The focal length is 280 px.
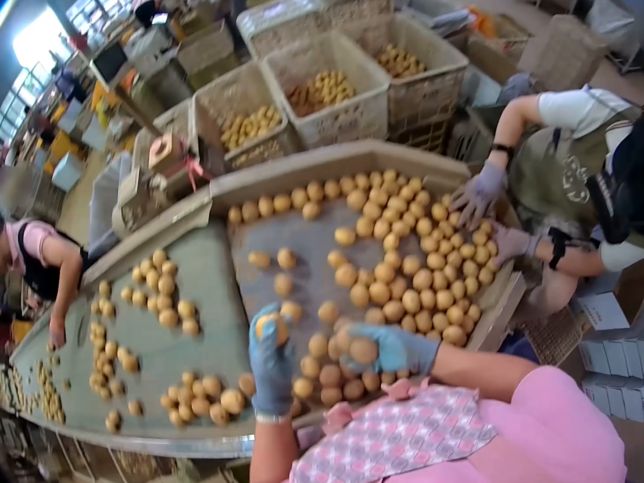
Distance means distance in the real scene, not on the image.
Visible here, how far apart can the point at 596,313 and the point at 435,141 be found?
1179 mm

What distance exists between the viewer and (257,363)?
1.269 feet

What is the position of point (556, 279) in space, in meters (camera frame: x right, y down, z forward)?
(0.618, 0.101, 0.529)

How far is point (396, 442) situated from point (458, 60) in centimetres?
111.1

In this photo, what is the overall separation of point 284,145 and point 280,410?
79.4cm

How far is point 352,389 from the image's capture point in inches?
19.91

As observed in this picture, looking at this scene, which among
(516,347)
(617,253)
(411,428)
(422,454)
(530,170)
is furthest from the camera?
(516,347)

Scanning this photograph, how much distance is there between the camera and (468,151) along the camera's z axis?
1.024 meters

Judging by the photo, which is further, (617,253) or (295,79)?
(295,79)

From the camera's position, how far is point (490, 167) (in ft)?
1.841

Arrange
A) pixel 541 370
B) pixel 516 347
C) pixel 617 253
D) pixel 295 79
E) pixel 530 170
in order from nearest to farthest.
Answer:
pixel 541 370 → pixel 617 253 → pixel 530 170 → pixel 516 347 → pixel 295 79

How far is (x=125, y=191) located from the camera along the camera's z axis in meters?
0.577

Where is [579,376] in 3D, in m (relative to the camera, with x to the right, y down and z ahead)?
(1.527, 0.834, 0.946)

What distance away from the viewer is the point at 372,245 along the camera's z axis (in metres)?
0.657

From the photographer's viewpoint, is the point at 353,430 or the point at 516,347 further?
the point at 516,347

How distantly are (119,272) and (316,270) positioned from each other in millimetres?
619

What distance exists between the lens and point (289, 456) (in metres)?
0.366

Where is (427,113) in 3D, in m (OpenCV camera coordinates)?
(0.408, -0.519, 0.958)

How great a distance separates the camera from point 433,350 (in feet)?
1.295

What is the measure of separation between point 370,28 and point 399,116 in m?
0.506

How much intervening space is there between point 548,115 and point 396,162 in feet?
1.354

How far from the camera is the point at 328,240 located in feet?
2.116

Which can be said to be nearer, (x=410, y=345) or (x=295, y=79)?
(x=410, y=345)
